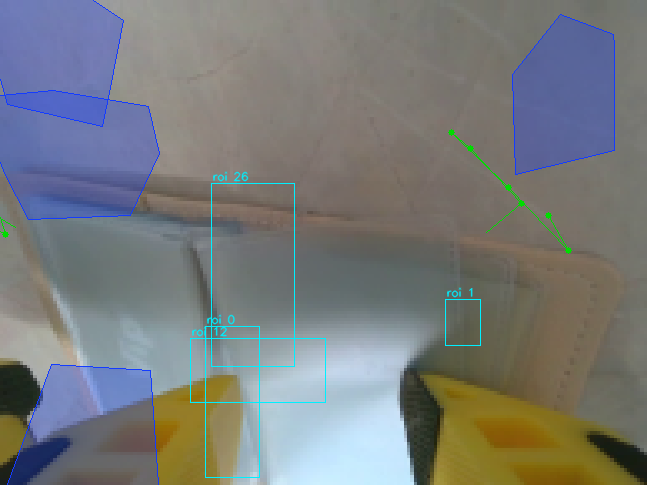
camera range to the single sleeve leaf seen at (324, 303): 0.09 metres
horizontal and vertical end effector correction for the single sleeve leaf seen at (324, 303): 0.00 metres left; 0.02 metres up
